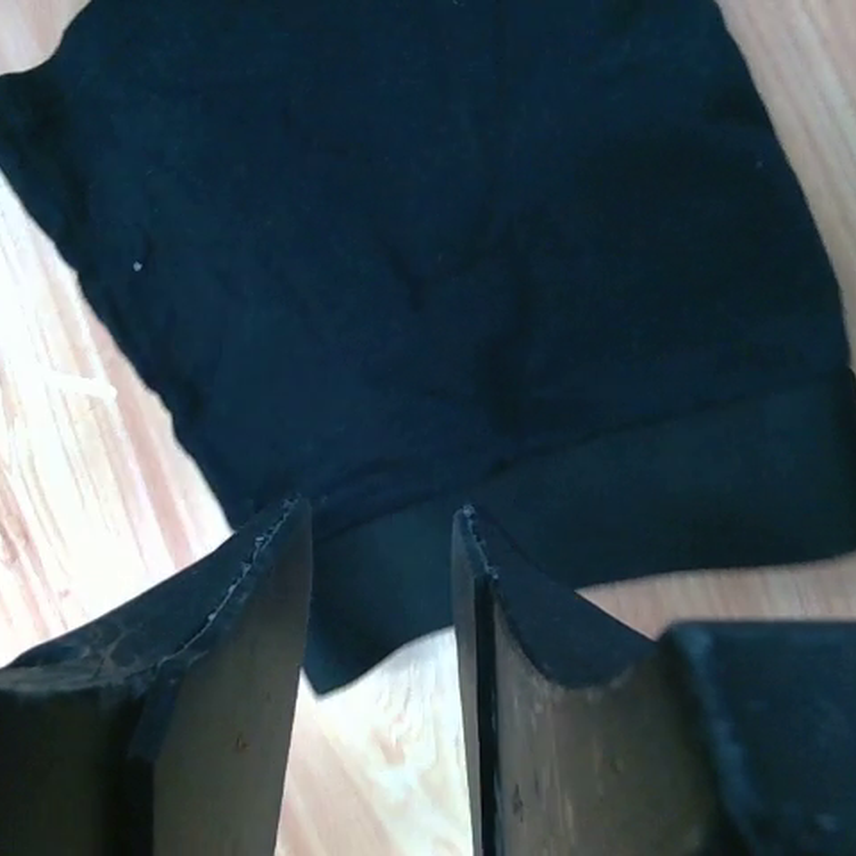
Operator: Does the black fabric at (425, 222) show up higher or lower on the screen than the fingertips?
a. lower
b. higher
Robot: b
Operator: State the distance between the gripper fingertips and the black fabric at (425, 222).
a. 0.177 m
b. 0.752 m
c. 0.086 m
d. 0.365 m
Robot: c
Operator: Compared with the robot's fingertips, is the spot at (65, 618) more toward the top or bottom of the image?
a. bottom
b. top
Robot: a
